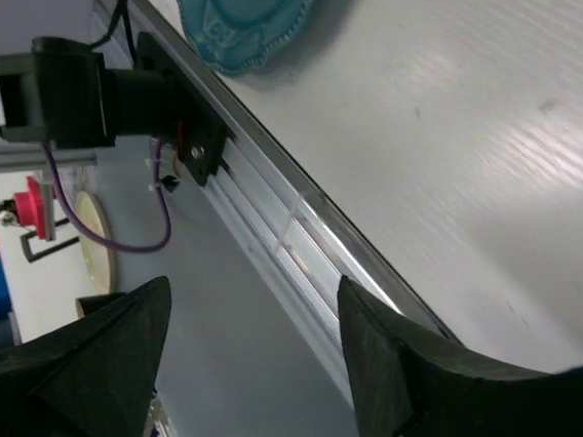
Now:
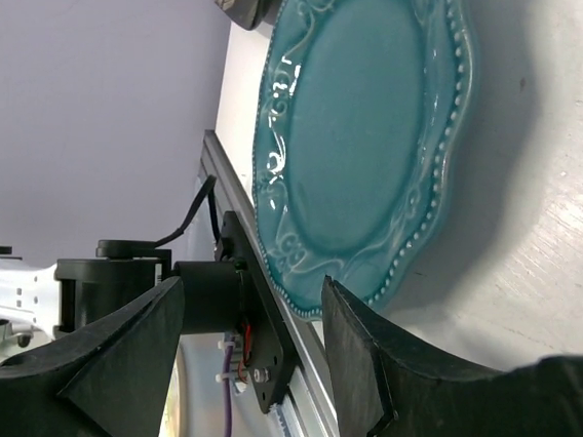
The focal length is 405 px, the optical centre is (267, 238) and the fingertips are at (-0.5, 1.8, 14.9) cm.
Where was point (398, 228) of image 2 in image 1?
out of view
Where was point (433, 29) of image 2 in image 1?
out of view
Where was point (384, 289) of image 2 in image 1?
[291, 31]
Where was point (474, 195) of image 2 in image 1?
out of view
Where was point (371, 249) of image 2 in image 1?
[285, 5]
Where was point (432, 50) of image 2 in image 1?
out of view
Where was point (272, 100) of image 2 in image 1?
out of view
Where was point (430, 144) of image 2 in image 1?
out of view
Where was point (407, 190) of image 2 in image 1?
out of view
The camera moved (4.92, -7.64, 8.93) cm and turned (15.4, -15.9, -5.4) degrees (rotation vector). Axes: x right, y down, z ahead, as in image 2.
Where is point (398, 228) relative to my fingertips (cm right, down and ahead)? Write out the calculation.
Match in image 1: out of view, so can't triangulate
Depth ≈ 15.5 cm
Right of the camera = (x − centre x) × depth ÷ focal length = (398 − 267) × 15.5 ÷ 405 = 5.0 cm
Down from the camera = (y − centre y) × depth ÷ focal length = (228 − 238) × 15.5 ÷ 405 = -0.4 cm
Offset = (right, down, depth) − fingertips = (5.0, -0.4, 15.5) − (-0.5, 1.8, 14.9) = (5.5, -2.2, 0.6) cm
Would the fingertips close on that exact spot? no
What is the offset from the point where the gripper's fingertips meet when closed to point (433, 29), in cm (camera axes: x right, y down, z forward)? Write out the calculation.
Match in image 1: out of view, so can't triangulate
Depth ≈ 13.7 cm
Right of the camera ≈ 5.7 cm
Down from the camera ≈ -7.2 cm
Offset = (right, down, depth) − fingertips = (5.7, -7.2, 13.7) − (-0.5, 1.8, 14.9) = (6.2, -9.0, -1.2) cm
Would the fingertips close on that exact spot? no
